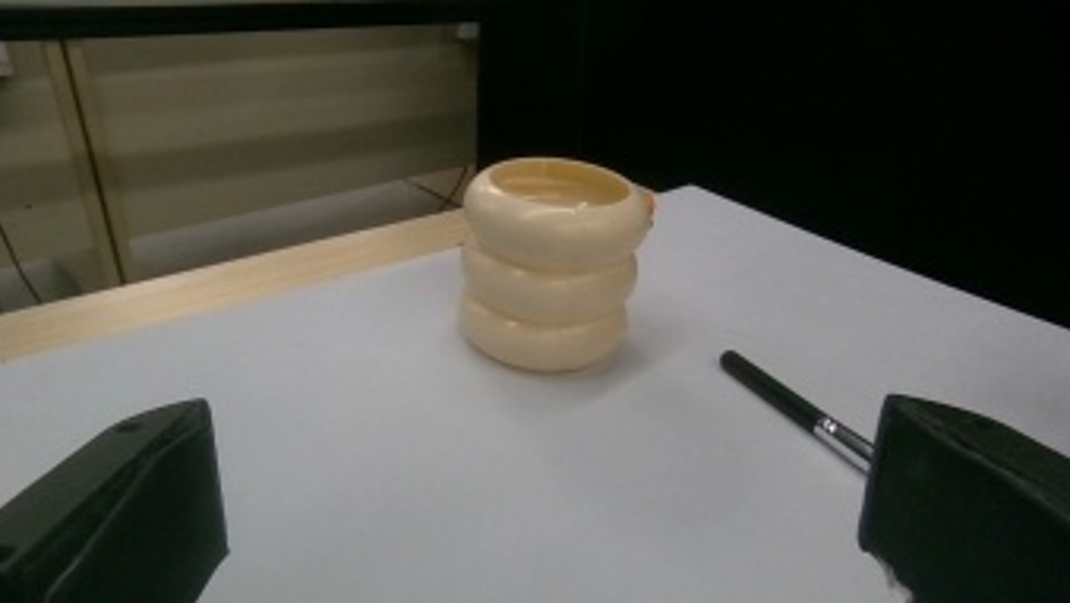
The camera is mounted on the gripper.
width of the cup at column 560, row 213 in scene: 9.6 cm
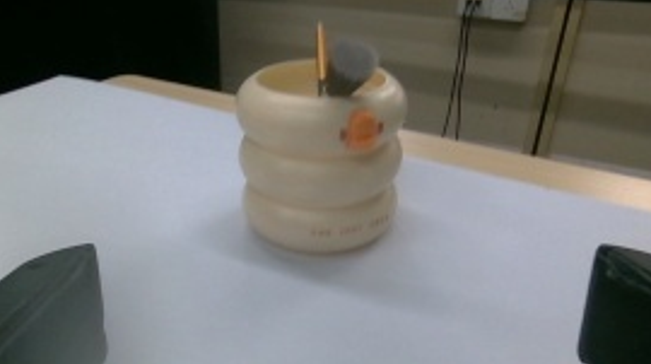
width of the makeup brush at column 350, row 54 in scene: 2.4 cm
